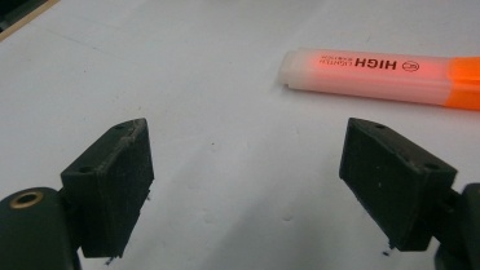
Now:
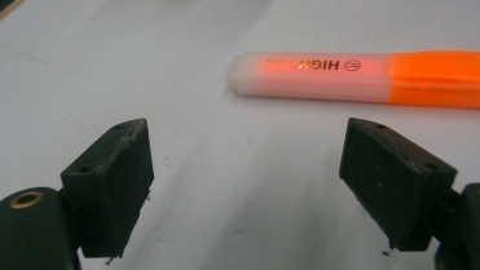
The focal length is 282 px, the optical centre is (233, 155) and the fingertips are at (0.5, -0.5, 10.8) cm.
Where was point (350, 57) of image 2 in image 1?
[408, 58]
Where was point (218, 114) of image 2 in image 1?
[266, 106]
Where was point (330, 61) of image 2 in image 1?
[387, 61]
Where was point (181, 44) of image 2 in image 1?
[229, 38]
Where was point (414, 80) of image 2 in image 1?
[476, 84]
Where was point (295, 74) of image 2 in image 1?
[350, 71]
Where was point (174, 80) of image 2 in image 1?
[221, 72]
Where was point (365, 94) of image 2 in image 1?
[422, 96]
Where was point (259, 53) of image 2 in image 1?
[313, 50]
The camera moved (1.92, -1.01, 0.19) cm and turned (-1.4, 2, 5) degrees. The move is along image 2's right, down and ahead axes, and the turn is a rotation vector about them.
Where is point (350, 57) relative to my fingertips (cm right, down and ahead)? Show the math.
In image 1: (408, 58)
Lens distortion: small
Corrected for the turn = (408, 58) rotated by (1.4, -2, -5) degrees = (387, 38)
Parallax in x = 387 - 350 = 37 px
Pixels from centre = 387 - 233 = 154 px
Depth = (focal length × move right - pixels from centre × move ahead) / parallax = (282 × 1.92 - 154 × 0.19) / 37 = (541.44 - 29.26) / 37 = 512.18 / 37 = 13.8 cm
Right of the camera = (x - centre x) × depth / focal length = (350 - 233) × 13.8 / 282 = 5.7 cm
Down from the camera = (y - centre y) × depth / focal length = (57 - 155) × 13.8 / 282 = -4.8 cm
From the fingertips = (right, down, depth) - fingertips = (5.7, -4.8, 13.8) - (0.5, -0.5, 10.8) = (5.2, -4.3, 3.0) cm
Between the fingers? no
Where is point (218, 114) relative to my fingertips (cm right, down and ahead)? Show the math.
In image 1: (266, 106)
Lens distortion: small
Corrected for the turn = (266, 106) rotated by (1.4, -2, -5) degrees = (252, 97)
Parallax in x = 252 - 218 = 34 px
Pixels from centre = 252 - 233 = 19 px
Depth = (focal length × move right - pixels from centre × move ahead) / parallax = (282 × 1.92 - 19 × 0.19) / 34 = (541.44 - 3.61) / 34 = 537.83 / 34 = 15.8 cm
Right of the camera = (x - centre x) × depth / focal length = (218 - 233) × 15.8 / 282 = -0.8 cm
Down from the camera = (y - centre y) × depth / focal length = (114 - 155) × 15.8 / 282 = -2.3 cm
From the fingertips = (right, down, depth) - fingertips = (-0.8, -2.3, 15.8) - (0.5, -0.5, 10.8) = (-1.3, -1.8, 5.0) cm
Between the fingers? no
